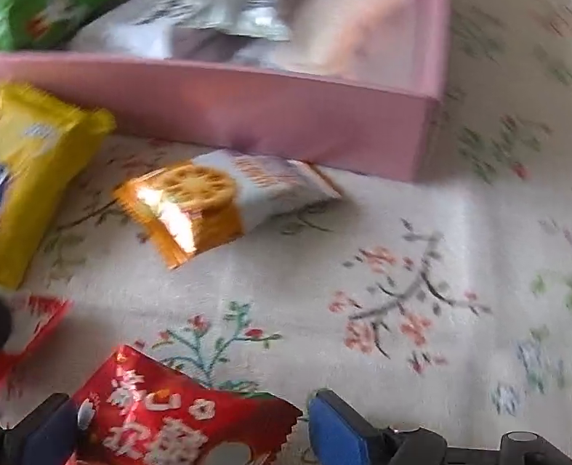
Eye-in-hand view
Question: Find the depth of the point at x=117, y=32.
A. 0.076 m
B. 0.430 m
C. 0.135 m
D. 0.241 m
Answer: D

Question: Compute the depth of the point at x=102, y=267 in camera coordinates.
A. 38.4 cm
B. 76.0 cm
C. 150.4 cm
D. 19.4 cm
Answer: D

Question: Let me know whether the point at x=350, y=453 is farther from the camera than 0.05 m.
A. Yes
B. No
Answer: A

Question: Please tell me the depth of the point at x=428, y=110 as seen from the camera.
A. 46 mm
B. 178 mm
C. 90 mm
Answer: B

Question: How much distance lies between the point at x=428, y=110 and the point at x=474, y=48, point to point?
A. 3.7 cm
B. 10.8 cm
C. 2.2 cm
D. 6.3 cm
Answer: B

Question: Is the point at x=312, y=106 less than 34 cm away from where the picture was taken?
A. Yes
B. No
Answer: A

